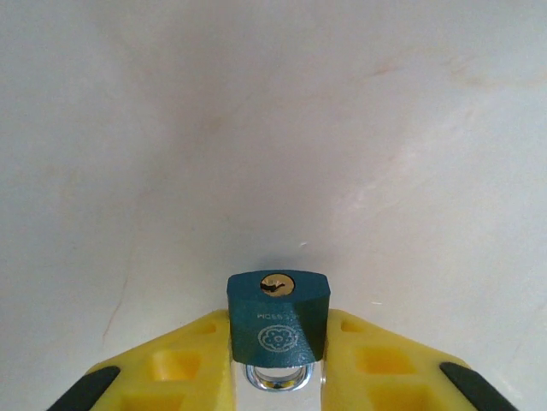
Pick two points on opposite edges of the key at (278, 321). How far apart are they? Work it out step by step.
Real span ≈ 2.4 cm
Edges: (278, 271), (278, 367)
Span in the image = 367 - 271 = 96 px
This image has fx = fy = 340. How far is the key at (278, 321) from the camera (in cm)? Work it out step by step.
Depth = focal length · real span / span in the image = 340 · 2.4 / 96 = 8.5 cm
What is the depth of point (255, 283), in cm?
8.3
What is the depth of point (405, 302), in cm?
11.3
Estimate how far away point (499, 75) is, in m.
0.086
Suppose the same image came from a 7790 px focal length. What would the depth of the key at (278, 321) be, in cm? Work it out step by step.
Depth = focal length · real span / span in the image = 7790 · 2.4 / 96 = 194.8 cm
